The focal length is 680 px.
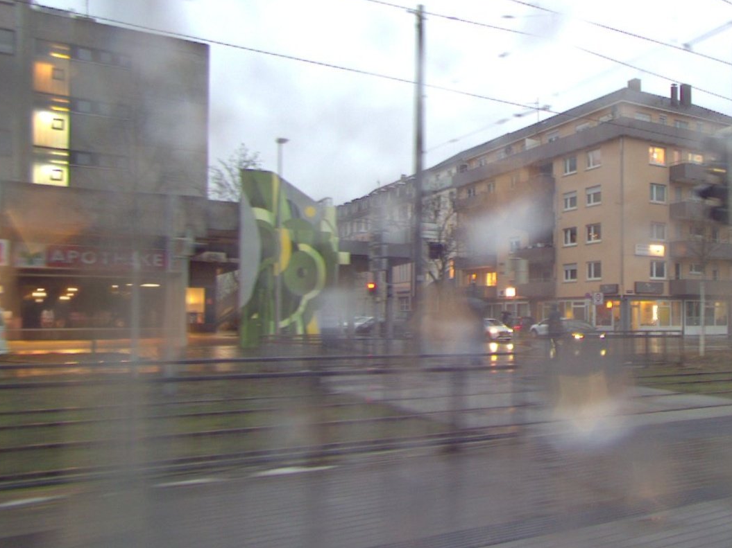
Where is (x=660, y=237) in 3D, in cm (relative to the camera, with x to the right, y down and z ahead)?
(2196, -272, 4857)

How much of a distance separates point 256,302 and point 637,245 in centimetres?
2847

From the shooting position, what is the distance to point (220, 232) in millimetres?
37114

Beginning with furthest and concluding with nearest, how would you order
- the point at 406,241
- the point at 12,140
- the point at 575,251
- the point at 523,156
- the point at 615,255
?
the point at 523,156, the point at 575,251, the point at 615,255, the point at 12,140, the point at 406,241

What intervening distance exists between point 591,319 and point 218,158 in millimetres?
28558

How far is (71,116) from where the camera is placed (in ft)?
166

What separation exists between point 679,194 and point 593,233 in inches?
342

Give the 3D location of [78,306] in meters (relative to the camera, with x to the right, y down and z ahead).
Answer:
(-15.64, 1.77, 40.69)

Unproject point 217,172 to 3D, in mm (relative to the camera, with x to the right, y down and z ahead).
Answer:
(-8408, -5655, 41589)

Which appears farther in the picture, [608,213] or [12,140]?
[608,213]

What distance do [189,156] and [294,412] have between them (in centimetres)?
4634

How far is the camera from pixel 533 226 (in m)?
58.3

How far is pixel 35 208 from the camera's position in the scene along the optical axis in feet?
100

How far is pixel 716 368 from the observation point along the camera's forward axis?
51.9ft

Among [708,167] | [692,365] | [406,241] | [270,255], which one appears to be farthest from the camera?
[270,255]

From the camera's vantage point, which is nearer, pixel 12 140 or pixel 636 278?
pixel 12 140

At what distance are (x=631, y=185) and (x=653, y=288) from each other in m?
7.58

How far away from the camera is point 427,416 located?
50.1 feet

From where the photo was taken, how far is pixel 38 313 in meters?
37.2

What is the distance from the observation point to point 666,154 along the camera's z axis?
49154 millimetres

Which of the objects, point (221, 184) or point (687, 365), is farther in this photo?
point (221, 184)

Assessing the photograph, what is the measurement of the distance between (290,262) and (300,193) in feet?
11.1

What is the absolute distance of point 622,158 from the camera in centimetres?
4743
